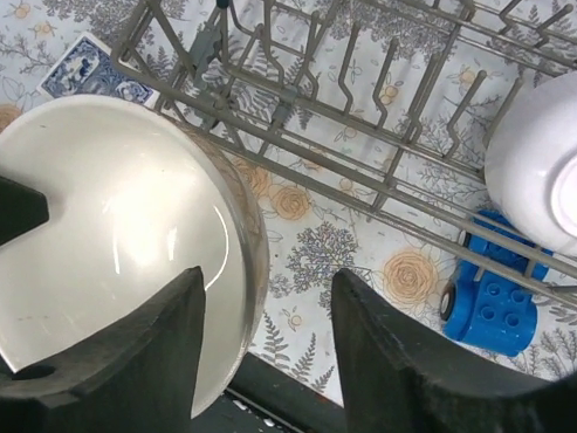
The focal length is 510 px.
The bowl @ column 108, row 224 lies at roughly 21 centimetres from the camera.
The spot at column 551, row 349 lies at roughly 37 centimetres from the camera.
The spot at column 352, row 363 lies at roughly 10 centimetres from the camera.
